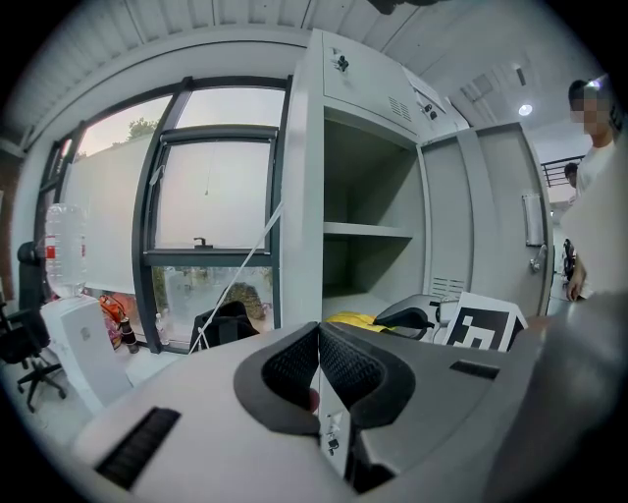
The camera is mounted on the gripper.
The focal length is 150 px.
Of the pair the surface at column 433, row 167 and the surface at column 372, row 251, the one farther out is the surface at column 372, row 251.
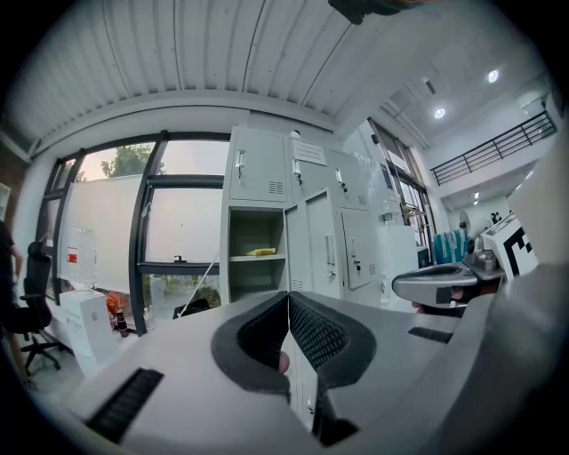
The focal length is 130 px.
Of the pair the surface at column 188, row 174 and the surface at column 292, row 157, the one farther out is the surface at column 188, row 174.
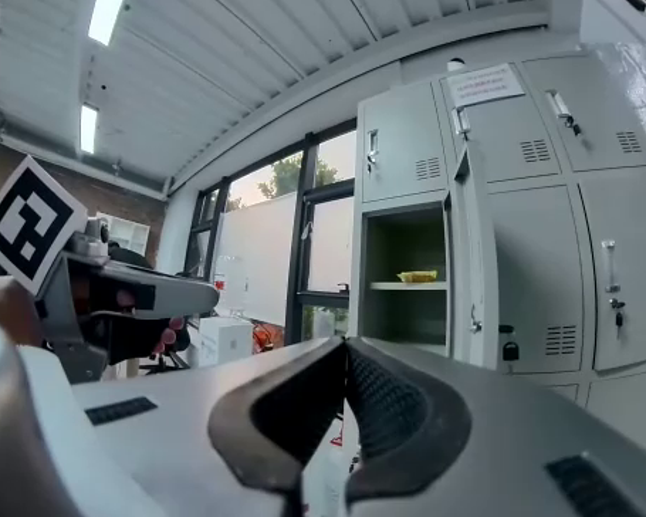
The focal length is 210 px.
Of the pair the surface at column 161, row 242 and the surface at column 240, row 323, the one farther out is the surface at column 161, row 242.
